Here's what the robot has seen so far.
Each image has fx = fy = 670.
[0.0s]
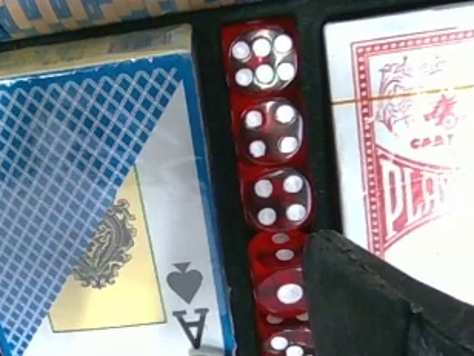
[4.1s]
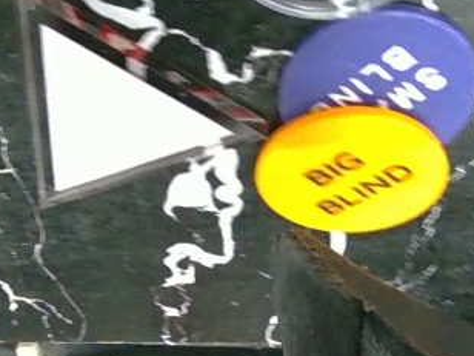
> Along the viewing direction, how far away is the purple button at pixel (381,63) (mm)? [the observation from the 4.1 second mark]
approx. 163 millimetres
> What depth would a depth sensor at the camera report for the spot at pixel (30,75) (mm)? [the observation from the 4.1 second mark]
approx. 167 millimetres
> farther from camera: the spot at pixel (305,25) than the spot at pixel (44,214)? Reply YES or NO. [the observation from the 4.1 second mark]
NO
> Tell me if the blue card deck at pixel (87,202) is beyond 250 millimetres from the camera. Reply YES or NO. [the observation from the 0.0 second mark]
NO
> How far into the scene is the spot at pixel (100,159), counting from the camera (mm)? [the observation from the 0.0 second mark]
approx. 157 millimetres
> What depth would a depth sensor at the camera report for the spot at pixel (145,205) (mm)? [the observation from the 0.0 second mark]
approx. 167 millimetres
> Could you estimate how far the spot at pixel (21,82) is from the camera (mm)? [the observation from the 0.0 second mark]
approx. 145 millimetres
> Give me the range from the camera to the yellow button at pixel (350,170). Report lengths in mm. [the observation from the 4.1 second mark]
approx. 181 millimetres
